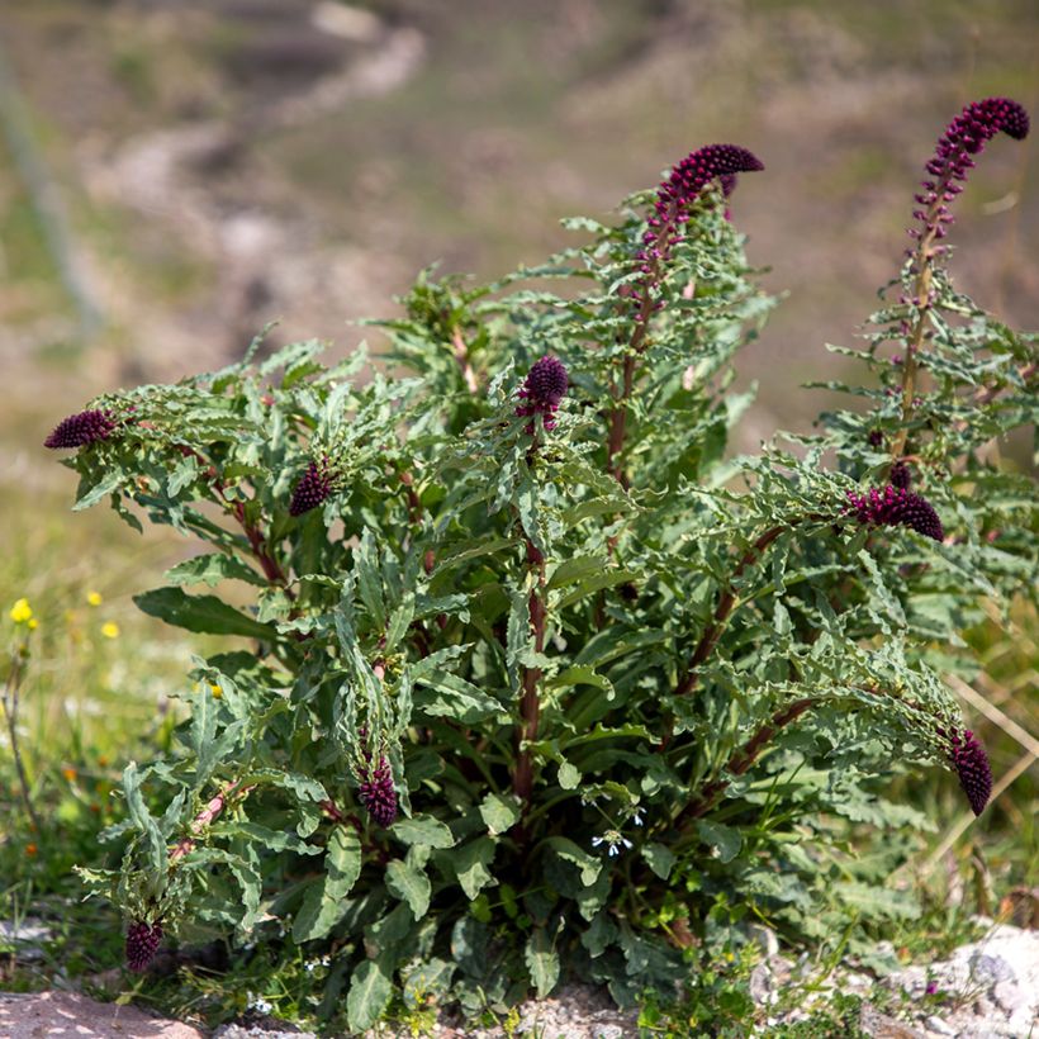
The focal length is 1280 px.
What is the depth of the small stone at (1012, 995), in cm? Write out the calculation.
Endpoints: (991, 996), (1032, 996)
Physical span ≈ 10.0 cm
Apparent span = 1032 − 991 = 41 px
Distance from the camera = focal length × physical span / apparent span = 1280 × 10.0 / 41 = 312.2 cm
